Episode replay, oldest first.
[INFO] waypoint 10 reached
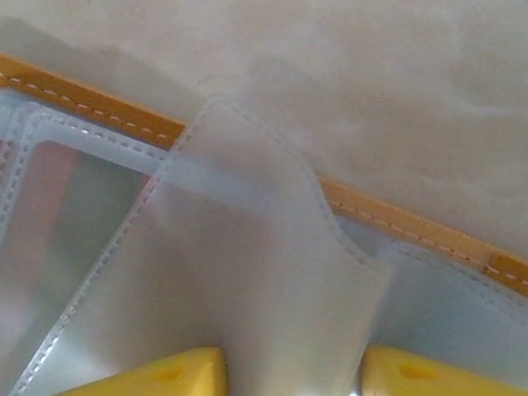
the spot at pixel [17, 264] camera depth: 3.8 in.
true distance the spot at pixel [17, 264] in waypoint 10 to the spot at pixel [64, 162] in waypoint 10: 0.9 in.
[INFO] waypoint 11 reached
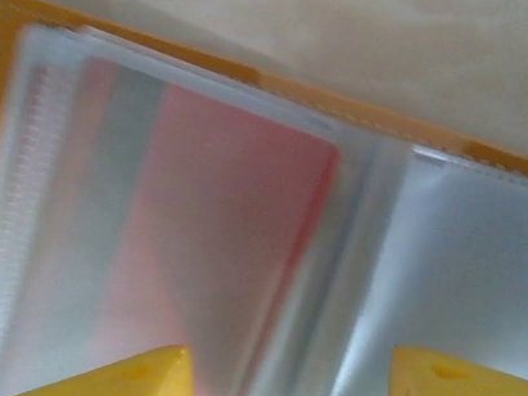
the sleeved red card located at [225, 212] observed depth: 4.0 in.
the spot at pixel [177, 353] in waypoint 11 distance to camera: 3.4 in.
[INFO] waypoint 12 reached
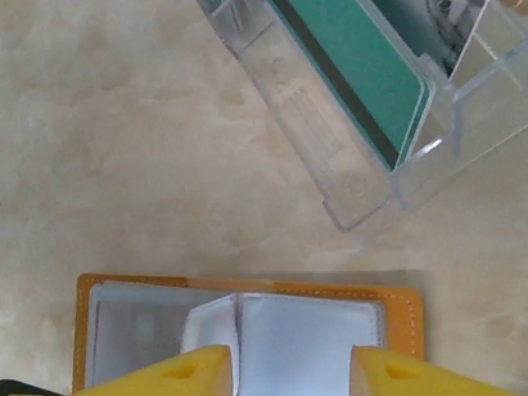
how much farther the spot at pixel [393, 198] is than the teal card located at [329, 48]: 1.2 in.
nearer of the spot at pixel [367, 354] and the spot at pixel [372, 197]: The spot at pixel [367, 354].
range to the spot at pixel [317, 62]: 6.4 in.
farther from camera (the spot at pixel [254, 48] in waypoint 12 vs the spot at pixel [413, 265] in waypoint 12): The spot at pixel [254, 48] in waypoint 12.
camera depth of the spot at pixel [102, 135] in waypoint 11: 4.1 in.
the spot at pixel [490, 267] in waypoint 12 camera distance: 6.4 in.
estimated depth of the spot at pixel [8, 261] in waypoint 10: 3.9 in.
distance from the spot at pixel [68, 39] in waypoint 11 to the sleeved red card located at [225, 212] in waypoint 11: 1.8 in.
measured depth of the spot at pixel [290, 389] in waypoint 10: 3.4 in.
